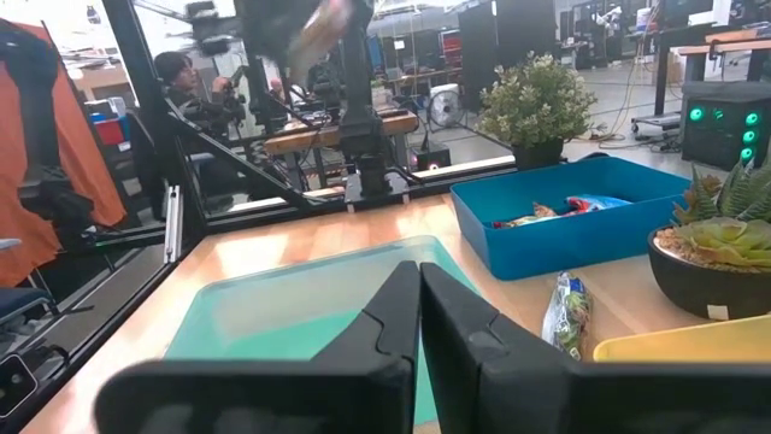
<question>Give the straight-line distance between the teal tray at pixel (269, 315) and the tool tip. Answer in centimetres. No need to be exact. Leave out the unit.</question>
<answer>39</answer>
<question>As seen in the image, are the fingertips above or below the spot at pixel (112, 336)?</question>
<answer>above</answer>
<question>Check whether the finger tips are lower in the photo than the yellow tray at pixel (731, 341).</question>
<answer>no</answer>
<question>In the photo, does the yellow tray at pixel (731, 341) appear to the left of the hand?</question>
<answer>no</answer>
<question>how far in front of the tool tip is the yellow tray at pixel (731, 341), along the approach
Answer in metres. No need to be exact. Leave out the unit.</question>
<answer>0.10</answer>
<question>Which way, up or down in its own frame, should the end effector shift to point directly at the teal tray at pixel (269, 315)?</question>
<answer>down</answer>
